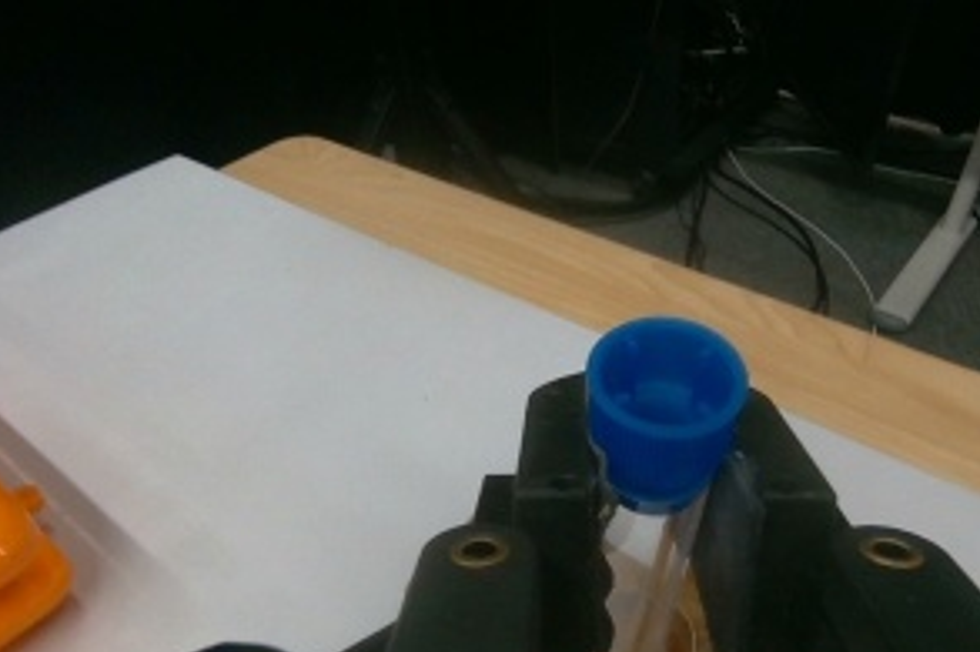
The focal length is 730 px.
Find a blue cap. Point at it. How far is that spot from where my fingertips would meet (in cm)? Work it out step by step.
Where the fingertips would meet: at (628, 442), depth: about 11.2 cm
Blue cap: at (667, 376), depth: about 7.5 cm
Forward = object depth - fingertip depth = 7.5 - 11.2 = -3.7 cm
Right of the fingertips: about 0.1 cm
Down from the fingertips: about -0.9 cm
Distance = sqrt(forward^2 + right^2 + down^2) = sqrt((-3.7)^2 + 0.1^2 + (-0.9)^2) = 3.8 cm
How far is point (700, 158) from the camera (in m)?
1.657
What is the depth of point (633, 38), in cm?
132.3
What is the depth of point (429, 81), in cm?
141.5
